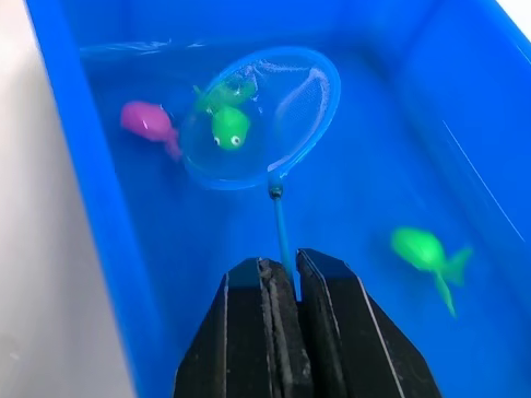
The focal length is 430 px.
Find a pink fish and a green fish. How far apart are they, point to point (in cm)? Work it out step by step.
Pink fish: pixel (146, 119), depth ≈ 19.1 cm
Green fish: pixel (419, 247), depth ≈ 18.7 cm
Difference in the image plane ≈ 13.3 cm
Depth difference = 19.1 - 18.7 = 0.4 cm
Total distance = sqrt(difference in the image plane^2 + depth difference^2) = sqrt(13.3^2 + 0.4^2) = 13.3 cm
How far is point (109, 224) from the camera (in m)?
0.110
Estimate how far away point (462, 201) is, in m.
0.225
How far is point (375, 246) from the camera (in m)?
0.202
